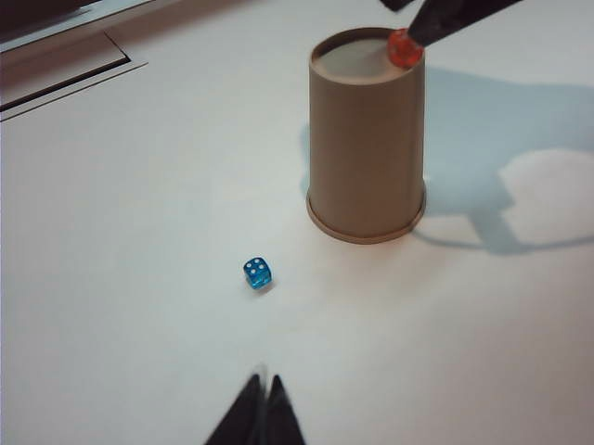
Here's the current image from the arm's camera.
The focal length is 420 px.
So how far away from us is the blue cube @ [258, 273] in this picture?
21.9 cm
